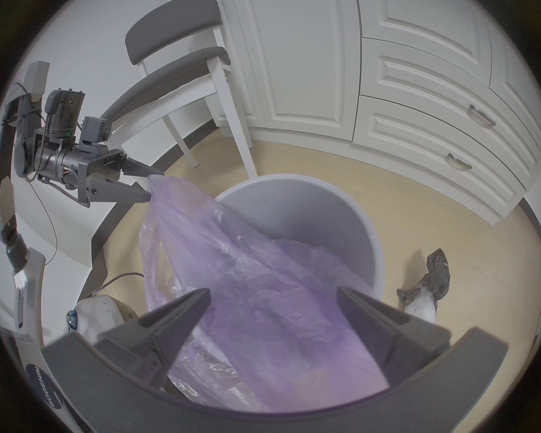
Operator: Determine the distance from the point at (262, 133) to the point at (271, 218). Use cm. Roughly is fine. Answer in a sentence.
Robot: The point at (262, 133) and the point at (271, 218) are 62 cm apart.
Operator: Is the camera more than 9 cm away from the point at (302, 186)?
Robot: Yes.
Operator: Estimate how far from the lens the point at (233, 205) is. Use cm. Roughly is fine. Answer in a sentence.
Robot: Seen from the camera, the point at (233, 205) lies at a depth of 22 cm.
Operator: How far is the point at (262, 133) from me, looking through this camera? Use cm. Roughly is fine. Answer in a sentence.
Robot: From the look of it, the point at (262, 133) is 71 cm from the camera.
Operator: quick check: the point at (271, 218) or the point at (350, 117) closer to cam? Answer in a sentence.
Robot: Between the point at (271, 218) and the point at (350, 117), the one that comes first in depth is the point at (271, 218).
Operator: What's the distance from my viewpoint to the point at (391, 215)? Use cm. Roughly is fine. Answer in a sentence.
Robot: From the viewpoint of this photo, the point at (391, 215) is 38 cm away.
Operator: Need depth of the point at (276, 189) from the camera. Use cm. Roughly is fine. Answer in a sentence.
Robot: The camera's distance to the point at (276, 189) comes out to 22 cm.
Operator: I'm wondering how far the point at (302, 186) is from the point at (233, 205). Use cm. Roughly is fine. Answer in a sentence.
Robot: Measured in 3D, the distance from the point at (233, 205) to the point at (302, 186) is 11 cm.
